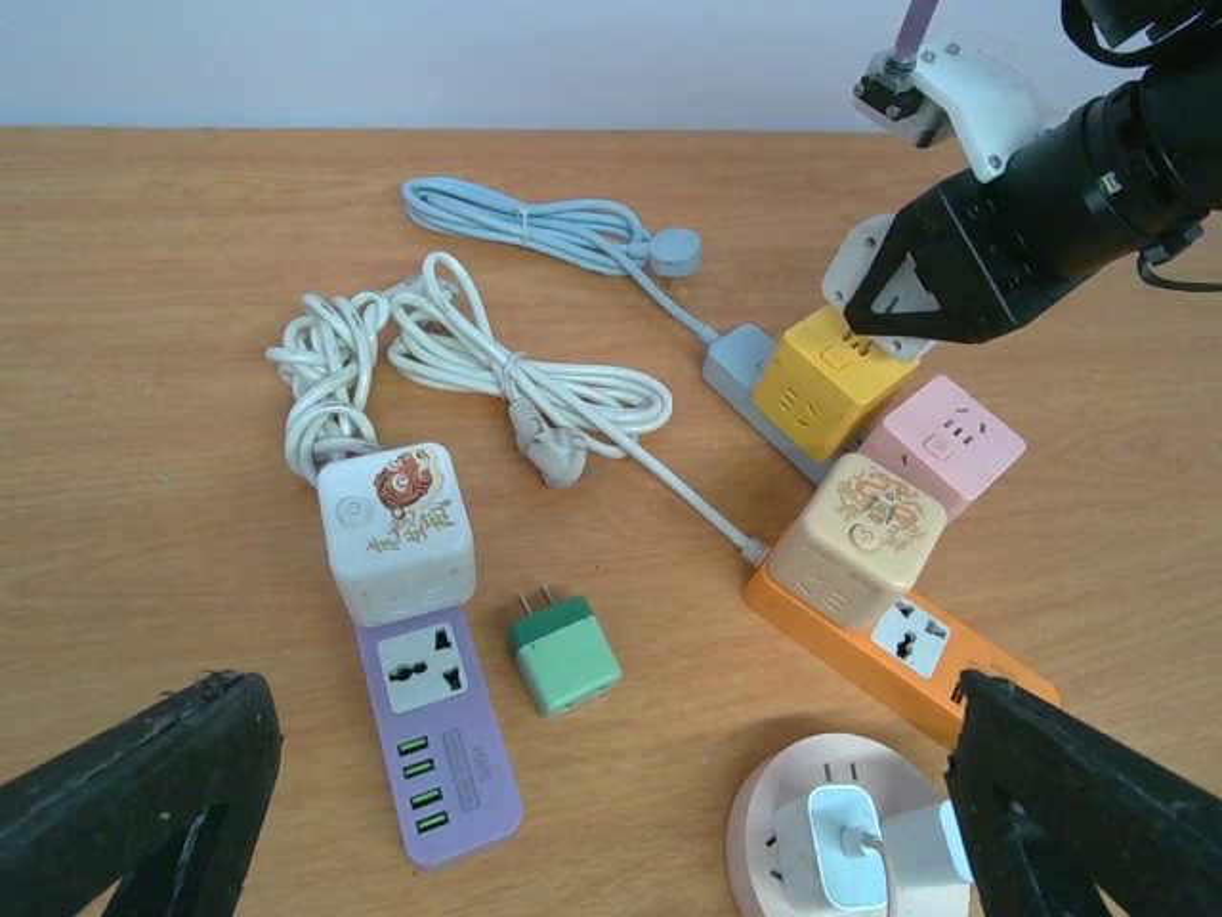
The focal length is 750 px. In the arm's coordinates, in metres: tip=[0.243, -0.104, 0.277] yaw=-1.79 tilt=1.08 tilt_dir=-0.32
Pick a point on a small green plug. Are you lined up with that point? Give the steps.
Small green plug: pixel (566, 660)
Going straight down, the gripper lands at: (500, 896)
Gap right in the image ~ 0.020 m
Gap up in the image ~ 0.095 m
Image right, in the arm's axes = (cos(yaw), sin(yaw)) = (cos(-1.79), sin(-1.79)) = (-0.217, -0.976)
Image up, in the arm's axes = (-sin(yaw), cos(yaw)) = (0.976, -0.217)
Move = gap right * image right + gap up * image up = 0.020 * (-0.217, -0.976) + 0.095 * (0.976, -0.217) = (0.088, -0.040) m
Target = tip + move = (0.243, -0.104) + (0.088, -0.040) = (0.331, -0.144) m
Length of the move = sqrt(0.088**2 + (-0.040)**2) = 0.097 m
Lined up (within 0.02 m)? 0.097 >= 0.02, so no
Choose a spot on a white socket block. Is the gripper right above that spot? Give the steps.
White socket block: pixel (396, 526)
Going straight down, the gripper lands at: (500, 896)
Gap right in the image ~ -0.058 m
Gap up in the image ~ 0.121 m
Image right, in the arm's axes = (cos(yaw), sin(yaw)) = (cos(-1.79), sin(-1.79)) = (-0.217, -0.976)
Image up, in the arm's axes = (-sin(yaw), cos(yaw)) = (0.976, -0.217)
Move = gap right * image right + gap up * image up = -0.058 * (-0.217, -0.976) + 0.121 * (0.976, -0.217) = (0.131, 0.030) m
Target = tip + move = (0.243, -0.104) + (0.131, 0.030) = (0.374, -0.074) m
Length of the move = sqrt(0.131**2 + 0.030**2) = 0.134 m
Lined up (within 0.02 m)? 0.134 >= 0.02, so no
